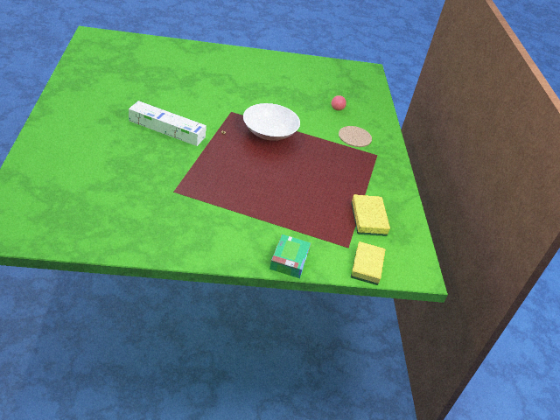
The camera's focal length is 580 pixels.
Operator: Identify whichever of pixel (388,240) and the bowl near (271,121) lies farther from the camera.
Robot: The bowl near (271,121)
Operator: What is the distance between the camera and the box near (167,122)? [m]
Robot: 1.45 m
Operator: In three-dimensional space, how far apart are the box near (167,122) and pixel (431,347)? [m]
Robot: 0.95 m
